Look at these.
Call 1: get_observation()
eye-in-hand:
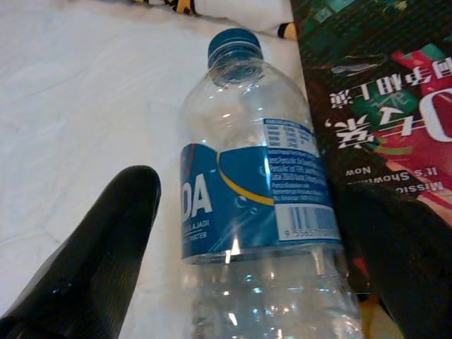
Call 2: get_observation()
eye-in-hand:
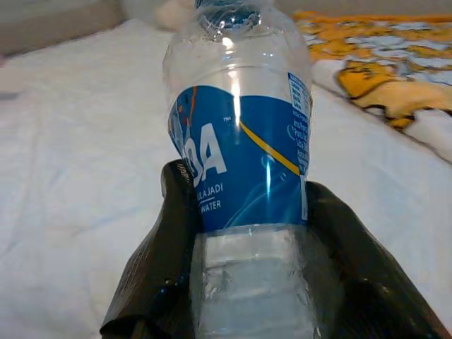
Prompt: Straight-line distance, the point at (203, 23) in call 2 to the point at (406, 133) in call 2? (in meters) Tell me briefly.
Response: Best guess: 0.378 m.

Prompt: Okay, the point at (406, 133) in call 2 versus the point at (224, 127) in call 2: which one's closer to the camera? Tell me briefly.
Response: the point at (224, 127) in call 2

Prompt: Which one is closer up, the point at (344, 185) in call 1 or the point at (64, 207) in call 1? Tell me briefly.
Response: Pretty sure it's the point at (344, 185) in call 1.

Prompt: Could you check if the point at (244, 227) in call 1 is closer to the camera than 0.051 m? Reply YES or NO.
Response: NO

